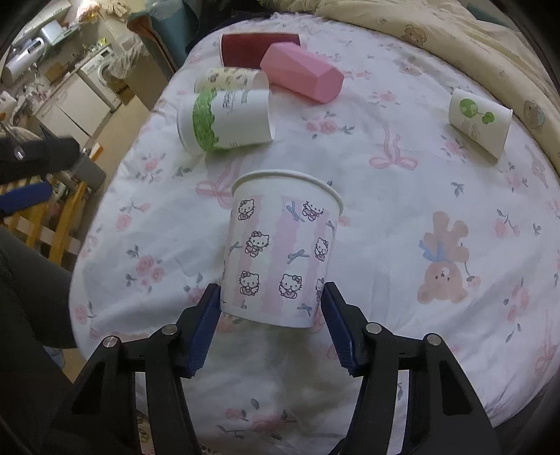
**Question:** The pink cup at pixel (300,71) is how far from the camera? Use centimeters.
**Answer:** 18.9cm

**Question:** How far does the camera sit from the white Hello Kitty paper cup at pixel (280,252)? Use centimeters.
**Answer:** 9.4cm

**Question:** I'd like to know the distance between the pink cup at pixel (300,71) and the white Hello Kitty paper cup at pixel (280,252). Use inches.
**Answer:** 8.4in

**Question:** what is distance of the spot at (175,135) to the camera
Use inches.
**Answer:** 9.6in

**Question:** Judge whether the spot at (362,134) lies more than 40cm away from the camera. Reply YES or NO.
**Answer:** NO

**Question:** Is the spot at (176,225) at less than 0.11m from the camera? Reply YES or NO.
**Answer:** NO

